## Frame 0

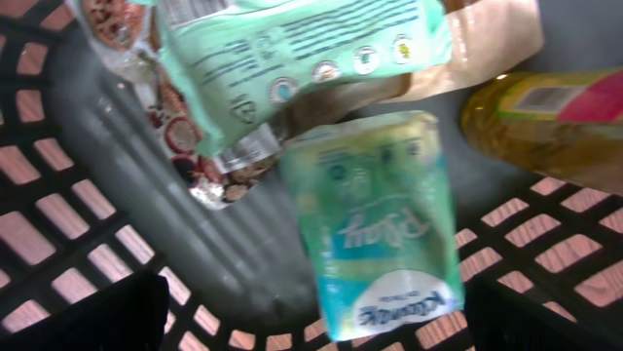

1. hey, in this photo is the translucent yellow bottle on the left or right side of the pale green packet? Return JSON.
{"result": "right"}
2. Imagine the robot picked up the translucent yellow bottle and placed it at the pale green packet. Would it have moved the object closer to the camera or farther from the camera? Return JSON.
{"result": "closer"}
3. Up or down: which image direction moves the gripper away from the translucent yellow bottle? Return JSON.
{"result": "down"}
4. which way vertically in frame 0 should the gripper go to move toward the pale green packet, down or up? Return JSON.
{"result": "up"}
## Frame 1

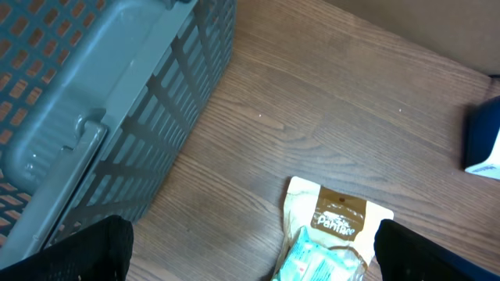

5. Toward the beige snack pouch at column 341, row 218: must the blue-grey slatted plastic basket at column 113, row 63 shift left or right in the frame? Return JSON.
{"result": "right"}
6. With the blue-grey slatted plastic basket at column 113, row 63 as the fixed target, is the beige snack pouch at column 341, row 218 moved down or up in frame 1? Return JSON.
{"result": "up"}
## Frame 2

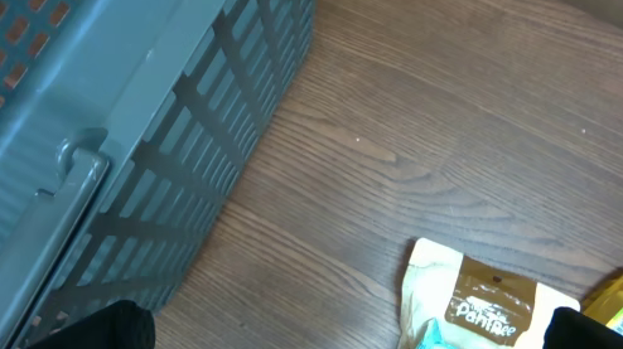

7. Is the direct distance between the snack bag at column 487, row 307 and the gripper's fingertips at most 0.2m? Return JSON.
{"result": false}
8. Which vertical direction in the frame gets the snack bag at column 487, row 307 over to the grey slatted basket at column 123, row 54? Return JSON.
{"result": "up"}
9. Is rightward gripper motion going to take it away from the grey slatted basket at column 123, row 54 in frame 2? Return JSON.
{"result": true}
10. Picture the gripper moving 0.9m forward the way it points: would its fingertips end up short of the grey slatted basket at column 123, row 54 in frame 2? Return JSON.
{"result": false}
